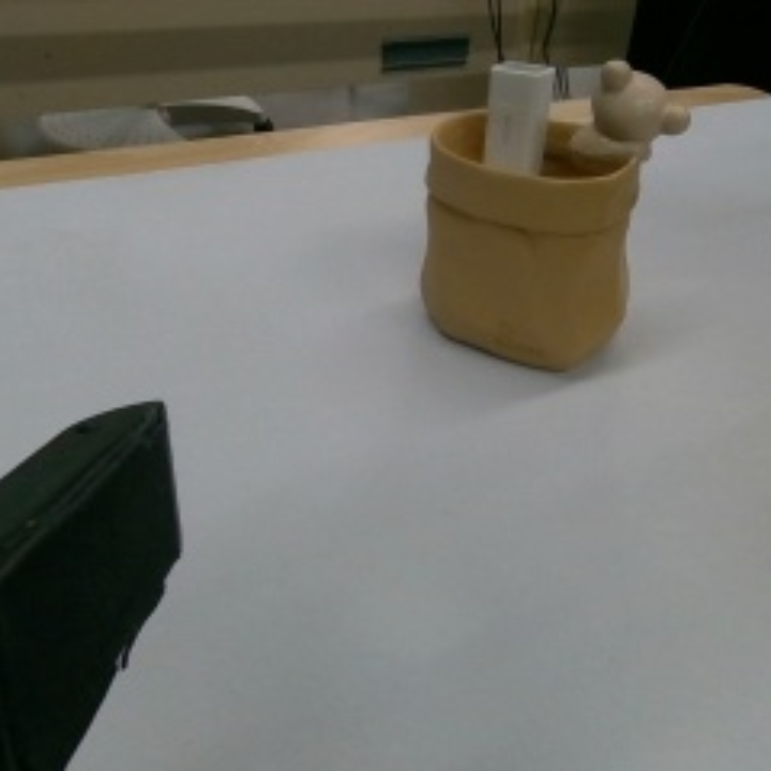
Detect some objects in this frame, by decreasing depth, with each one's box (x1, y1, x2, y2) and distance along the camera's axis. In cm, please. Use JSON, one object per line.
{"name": "tan pen holder", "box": [421, 112, 639, 369], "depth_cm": 24.8}
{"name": "white rectangular stick", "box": [485, 61, 553, 173], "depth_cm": 24.3}
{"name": "beige bear figurine", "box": [569, 61, 691, 170], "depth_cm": 23.9}

